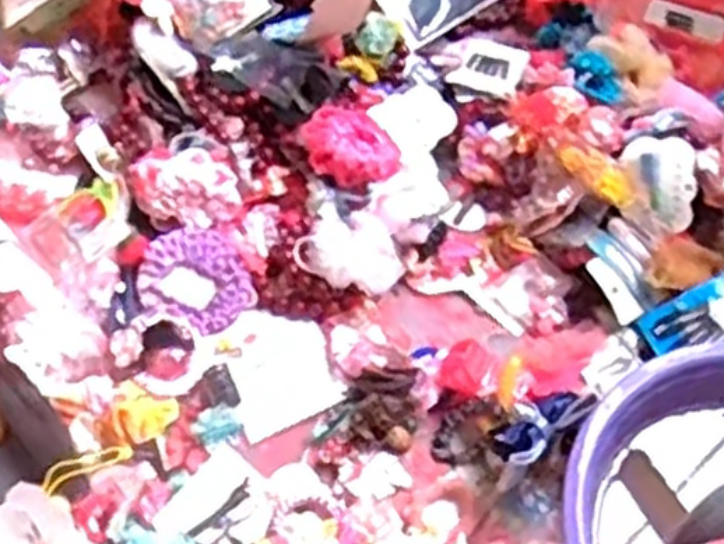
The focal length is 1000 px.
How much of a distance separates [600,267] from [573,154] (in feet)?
0.350

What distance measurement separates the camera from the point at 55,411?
803 millimetres

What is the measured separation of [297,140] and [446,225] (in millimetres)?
162

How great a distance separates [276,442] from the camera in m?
0.834

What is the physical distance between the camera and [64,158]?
0.951 metres

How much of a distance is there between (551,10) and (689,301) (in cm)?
38.5

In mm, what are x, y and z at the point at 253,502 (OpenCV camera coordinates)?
(-86, 183, 802)

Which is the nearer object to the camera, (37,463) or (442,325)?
(37,463)

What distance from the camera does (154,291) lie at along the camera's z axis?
0.888 meters

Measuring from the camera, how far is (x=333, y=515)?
31.25 inches

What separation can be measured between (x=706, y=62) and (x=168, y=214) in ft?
1.972

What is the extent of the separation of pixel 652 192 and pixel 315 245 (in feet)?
0.996

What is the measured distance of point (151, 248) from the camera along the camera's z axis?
0.896 m

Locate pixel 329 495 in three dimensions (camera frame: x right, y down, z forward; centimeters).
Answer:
(-2.6, 17.8, 80.4)

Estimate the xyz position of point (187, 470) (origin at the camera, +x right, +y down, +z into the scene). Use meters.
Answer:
(-0.140, 0.159, 0.806)

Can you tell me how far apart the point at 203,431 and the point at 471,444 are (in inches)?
8.66

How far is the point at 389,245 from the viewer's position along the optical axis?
87.3 cm

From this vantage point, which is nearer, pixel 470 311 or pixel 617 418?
pixel 617 418

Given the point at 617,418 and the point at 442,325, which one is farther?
the point at 442,325

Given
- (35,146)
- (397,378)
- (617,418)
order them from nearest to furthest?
(617,418)
(397,378)
(35,146)

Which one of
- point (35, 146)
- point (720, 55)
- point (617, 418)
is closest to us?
point (617, 418)

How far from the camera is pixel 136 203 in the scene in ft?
3.017

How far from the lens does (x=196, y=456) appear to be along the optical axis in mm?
816
